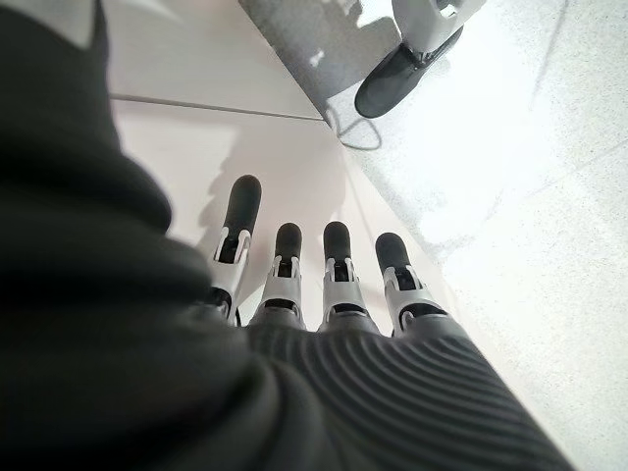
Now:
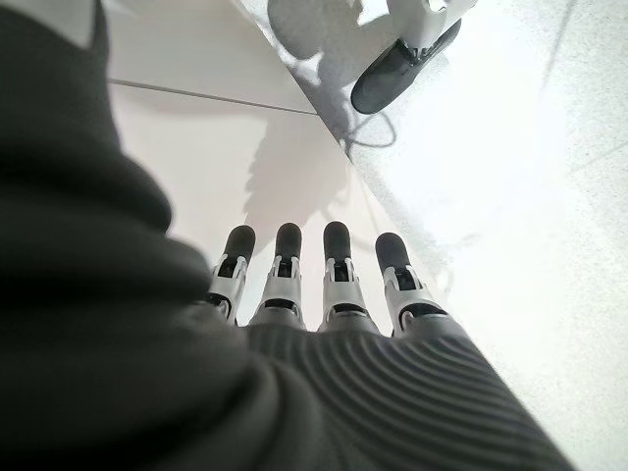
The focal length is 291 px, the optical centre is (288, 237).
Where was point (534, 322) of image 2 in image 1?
[545, 319]
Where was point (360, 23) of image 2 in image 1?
[359, 26]
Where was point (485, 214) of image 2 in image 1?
[492, 213]
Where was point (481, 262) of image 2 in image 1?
[490, 261]
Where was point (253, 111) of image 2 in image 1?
[265, 120]
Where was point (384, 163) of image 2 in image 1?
[390, 166]
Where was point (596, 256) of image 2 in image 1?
[603, 251]
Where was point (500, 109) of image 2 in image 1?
[504, 109]
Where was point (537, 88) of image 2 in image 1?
[540, 88]
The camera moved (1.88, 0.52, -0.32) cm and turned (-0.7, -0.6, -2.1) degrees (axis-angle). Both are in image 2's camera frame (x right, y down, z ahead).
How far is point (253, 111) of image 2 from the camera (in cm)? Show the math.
In image 1: (265, 120)
Lens distortion: small
Without the rotation = (265, 120) rotated by (0.7, 0.6, 2.1) degrees = (272, 115)
Disparity in x = 272 - 253 = 19 px
Pixels from centre = 272 - 288 = -16 px
Depth = (focal length * move right - pixels from centre * move ahead) / disparity = (291 * 1.88 - (-16) * (-0.32)) / 19 = (547.08 - 5.12) / 19 = 541.96 / 19 = 28.5 cm
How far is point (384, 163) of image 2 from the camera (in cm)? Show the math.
In image 1: (390, 166)
Lens distortion: small
Without the rotation = (390, 166) rotated by (0.7, 0.6, 2.1) degrees = (396, 166)
Disparity in x = 396 - 384 = 12 px
Pixels from centre = 396 - 288 = 108 px
Depth = (focal length * move right - pixels from centre * move ahead) / disparity = (291 * 1.88 - 108 * (-0.32)) / 12 = (547.08 - (-34.56)) / 12 = 581.64 / 12 = 48.5 cm
